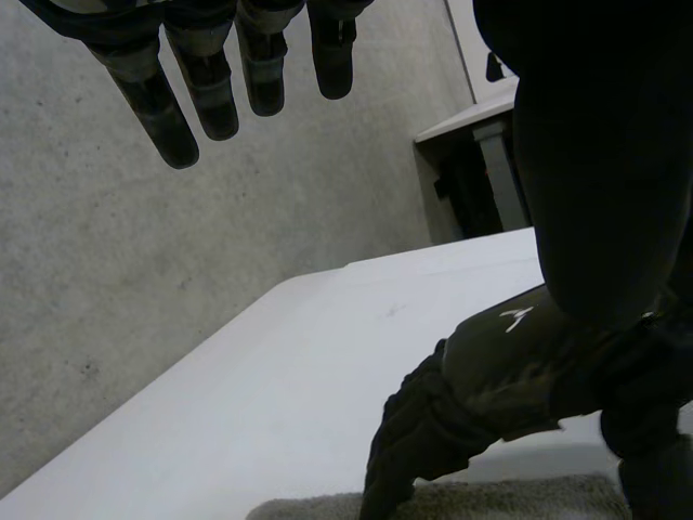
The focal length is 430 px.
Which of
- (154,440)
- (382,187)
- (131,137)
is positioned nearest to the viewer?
(154,440)

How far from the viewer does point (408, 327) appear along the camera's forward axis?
19.97 inches

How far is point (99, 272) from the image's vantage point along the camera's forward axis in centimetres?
64.3

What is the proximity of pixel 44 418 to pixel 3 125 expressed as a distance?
0.399 metres

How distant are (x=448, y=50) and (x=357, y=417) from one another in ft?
7.852

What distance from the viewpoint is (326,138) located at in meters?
1.210

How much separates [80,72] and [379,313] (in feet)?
1.983

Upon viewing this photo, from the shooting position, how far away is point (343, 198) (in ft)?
4.025

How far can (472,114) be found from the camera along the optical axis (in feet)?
5.241

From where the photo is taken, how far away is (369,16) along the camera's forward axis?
1.560 meters

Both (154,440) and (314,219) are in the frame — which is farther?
(314,219)

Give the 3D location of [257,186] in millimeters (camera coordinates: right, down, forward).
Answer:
(-202, -172, 951)

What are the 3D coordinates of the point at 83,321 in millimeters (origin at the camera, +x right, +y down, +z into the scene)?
(-384, 84, 615)

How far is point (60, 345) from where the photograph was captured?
0.586 metres

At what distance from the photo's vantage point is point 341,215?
1208 millimetres

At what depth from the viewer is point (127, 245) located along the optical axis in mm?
686

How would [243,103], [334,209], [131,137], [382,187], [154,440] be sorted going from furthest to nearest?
[382,187]
[334,209]
[243,103]
[131,137]
[154,440]

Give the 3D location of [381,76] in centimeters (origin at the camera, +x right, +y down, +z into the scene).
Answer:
(12.6, -69.3, 156.8)

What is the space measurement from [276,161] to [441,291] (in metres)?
0.607

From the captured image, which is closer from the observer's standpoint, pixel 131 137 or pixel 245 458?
pixel 245 458

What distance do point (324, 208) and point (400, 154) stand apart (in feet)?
1.878

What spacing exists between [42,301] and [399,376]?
1.634 feet

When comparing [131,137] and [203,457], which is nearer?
[203,457]
